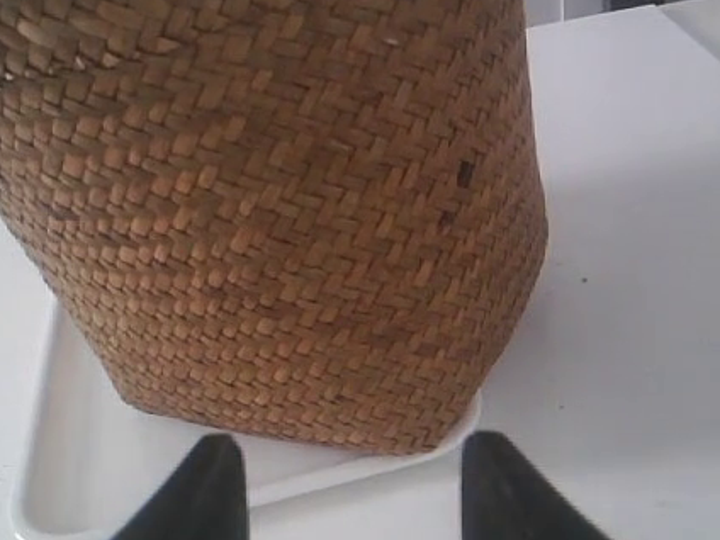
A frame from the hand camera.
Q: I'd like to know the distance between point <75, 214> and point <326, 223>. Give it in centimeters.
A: Straight line: 7.7 centimeters.
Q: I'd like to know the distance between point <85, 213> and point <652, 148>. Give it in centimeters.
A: Straight line: 36.1 centimeters.
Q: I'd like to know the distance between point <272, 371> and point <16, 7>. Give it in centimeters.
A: Straight line: 14.4 centimeters.
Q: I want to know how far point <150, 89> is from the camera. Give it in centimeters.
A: Point <150, 89> sits about 21.8 centimeters away.
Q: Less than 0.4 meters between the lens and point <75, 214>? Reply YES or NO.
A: YES
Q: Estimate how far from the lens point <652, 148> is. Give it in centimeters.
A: The depth is 50.1 centimeters.
